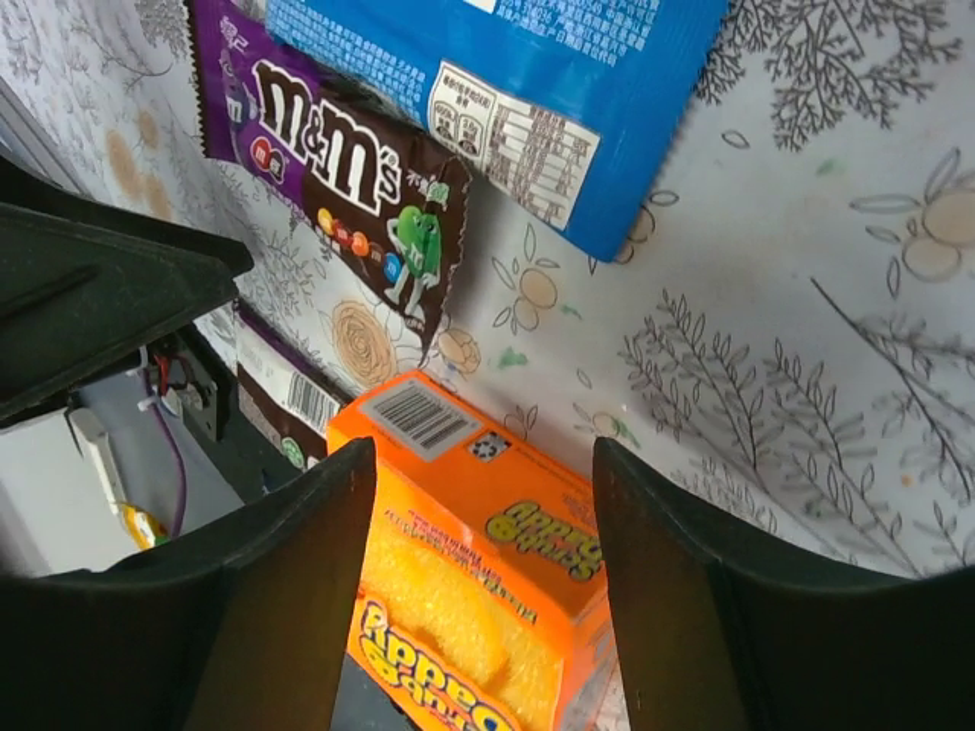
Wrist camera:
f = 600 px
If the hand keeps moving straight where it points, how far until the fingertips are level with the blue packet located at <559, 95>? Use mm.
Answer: ~48 millimeters
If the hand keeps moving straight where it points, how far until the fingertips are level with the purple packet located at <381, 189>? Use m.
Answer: ~0.070 meters
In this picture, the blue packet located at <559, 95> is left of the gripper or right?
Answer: Right
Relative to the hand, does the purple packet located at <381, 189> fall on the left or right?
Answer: Left
